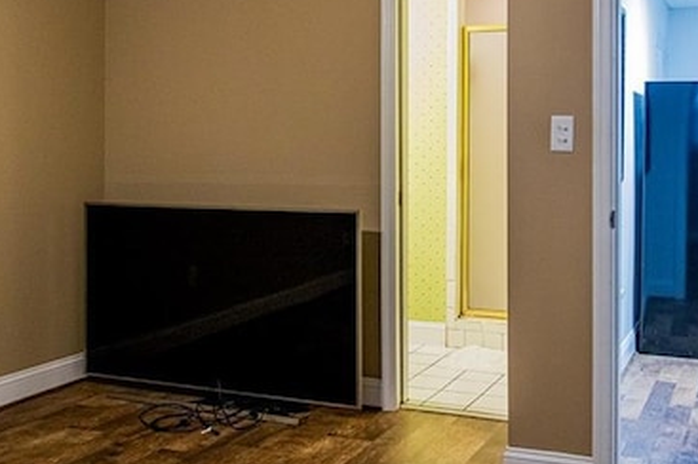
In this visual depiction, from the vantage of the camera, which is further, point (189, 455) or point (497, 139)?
point (497, 139)

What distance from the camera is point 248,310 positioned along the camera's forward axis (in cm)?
396

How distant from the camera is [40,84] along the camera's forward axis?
4098 mm

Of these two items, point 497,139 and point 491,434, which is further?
point 497,139

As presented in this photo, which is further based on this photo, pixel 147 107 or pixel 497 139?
pixel 497 139

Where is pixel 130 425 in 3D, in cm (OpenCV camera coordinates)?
(-89, 79, 373)

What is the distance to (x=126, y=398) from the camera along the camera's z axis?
412 cm

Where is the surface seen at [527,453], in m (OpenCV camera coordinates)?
(0.60, 0.74, 2.98)

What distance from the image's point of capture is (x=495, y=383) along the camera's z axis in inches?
172

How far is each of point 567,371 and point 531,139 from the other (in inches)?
30.7

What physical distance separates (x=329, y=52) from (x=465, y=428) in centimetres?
174

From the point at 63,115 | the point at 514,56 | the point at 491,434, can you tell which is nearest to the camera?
the point at 514,56

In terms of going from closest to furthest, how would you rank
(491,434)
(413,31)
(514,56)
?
(514,56), (491,434), (413,31)

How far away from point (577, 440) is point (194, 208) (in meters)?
2.04

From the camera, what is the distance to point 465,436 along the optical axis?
3.55 m

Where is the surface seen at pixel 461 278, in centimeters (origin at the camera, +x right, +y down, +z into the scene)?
(68, 28, 529)

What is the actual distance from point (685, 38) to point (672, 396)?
4.76 metres

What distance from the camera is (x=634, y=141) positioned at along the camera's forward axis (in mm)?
4946

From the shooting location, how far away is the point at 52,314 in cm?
426

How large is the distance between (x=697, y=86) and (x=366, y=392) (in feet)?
8.42

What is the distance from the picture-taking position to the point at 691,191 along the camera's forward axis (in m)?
4.86

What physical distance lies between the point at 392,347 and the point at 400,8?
148 cm

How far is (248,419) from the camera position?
12.5 feet
